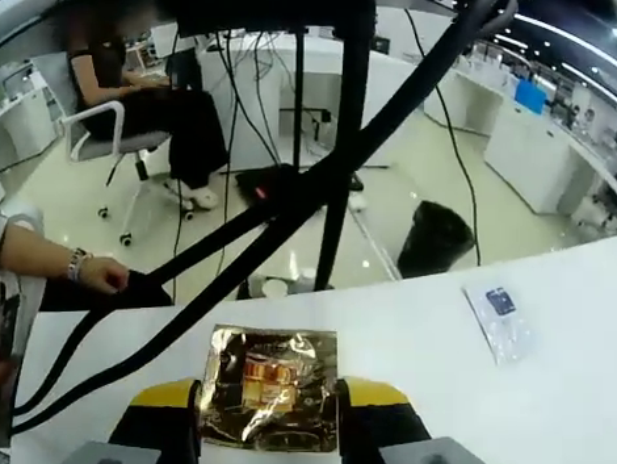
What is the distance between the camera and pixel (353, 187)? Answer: The depth is 159.8 cm.
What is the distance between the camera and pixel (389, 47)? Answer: The depth is 328.4 cm.
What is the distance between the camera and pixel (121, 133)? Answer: The depth is 86.7 cm.
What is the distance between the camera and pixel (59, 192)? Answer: The depth is 143.7 cm.
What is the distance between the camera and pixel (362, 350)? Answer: The depth is 13.1 cm.
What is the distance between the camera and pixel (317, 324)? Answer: The depth is 14.0 cm.
